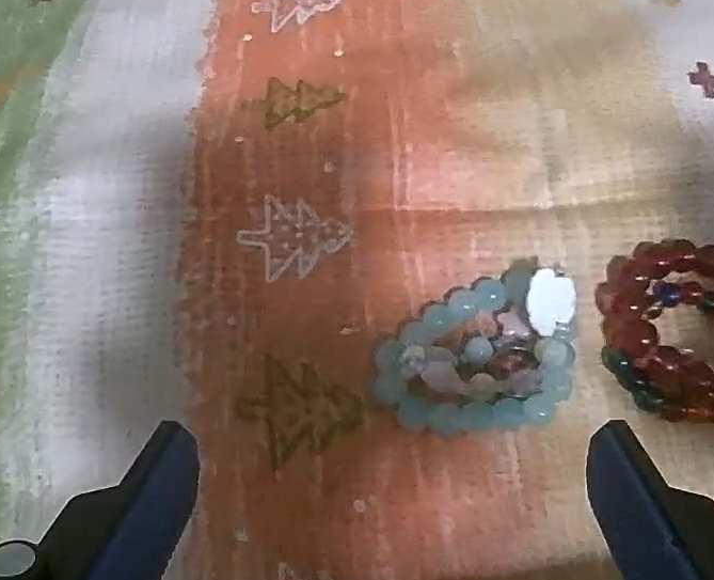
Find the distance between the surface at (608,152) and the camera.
0.252 meters
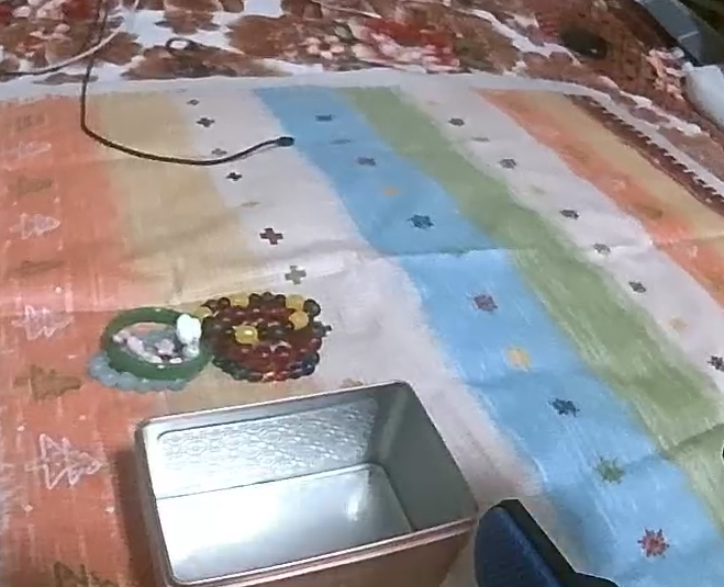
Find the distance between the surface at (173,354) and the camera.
0.424 meters
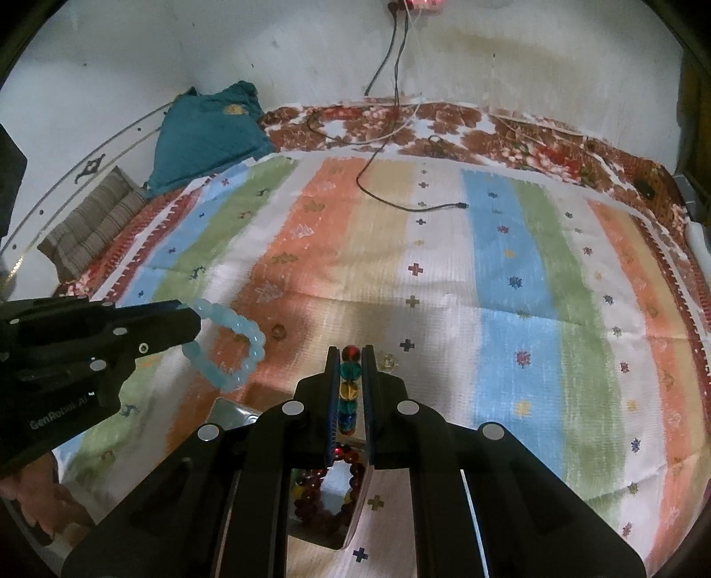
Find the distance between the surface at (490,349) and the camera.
0.274 meters
